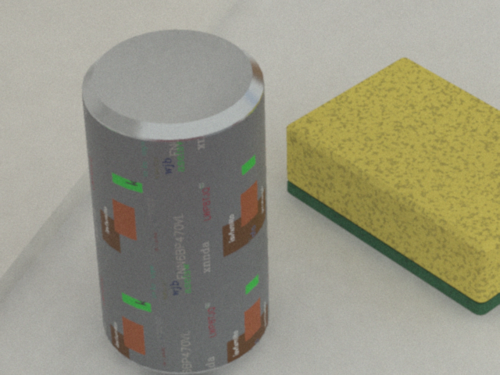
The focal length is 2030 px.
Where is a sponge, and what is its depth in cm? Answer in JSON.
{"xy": [408, 176], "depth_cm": 82.0}
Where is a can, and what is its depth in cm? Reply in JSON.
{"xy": [179, 198], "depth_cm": 72.6}
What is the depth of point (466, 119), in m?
0.849
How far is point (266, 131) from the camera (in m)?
0.905
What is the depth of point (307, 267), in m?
0.834
